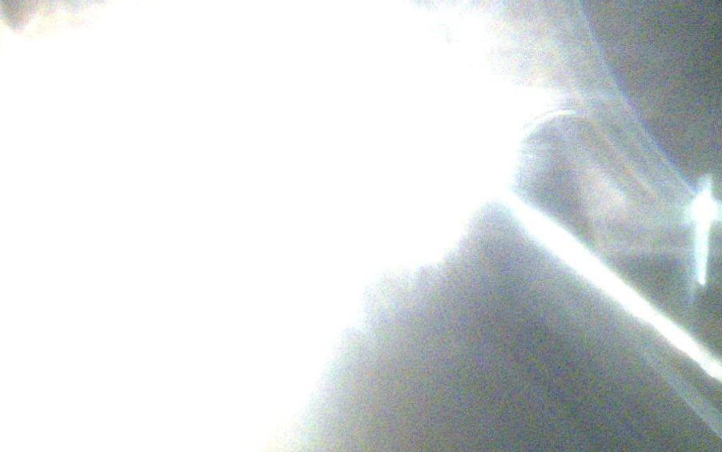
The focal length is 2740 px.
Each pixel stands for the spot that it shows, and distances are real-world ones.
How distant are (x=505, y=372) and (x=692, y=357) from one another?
1.82 metres

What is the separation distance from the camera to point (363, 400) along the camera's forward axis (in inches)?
564

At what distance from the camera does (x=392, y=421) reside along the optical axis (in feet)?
44.1

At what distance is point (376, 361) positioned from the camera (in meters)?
16.5

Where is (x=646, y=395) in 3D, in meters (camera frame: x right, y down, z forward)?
(1.56, 0.92, 15.01)

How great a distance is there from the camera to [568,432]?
43.2 ft

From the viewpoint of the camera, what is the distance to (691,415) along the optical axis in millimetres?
13848

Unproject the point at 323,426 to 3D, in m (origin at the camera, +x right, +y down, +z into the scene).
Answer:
(-0.18, 0.96, 13.29)

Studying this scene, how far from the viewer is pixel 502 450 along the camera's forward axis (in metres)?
12.5

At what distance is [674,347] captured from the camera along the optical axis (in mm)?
18012

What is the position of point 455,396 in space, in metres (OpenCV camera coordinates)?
(0.50, 0.90, 14.63)

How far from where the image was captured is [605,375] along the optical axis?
52.4 feet

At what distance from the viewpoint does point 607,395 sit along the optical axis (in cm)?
1489
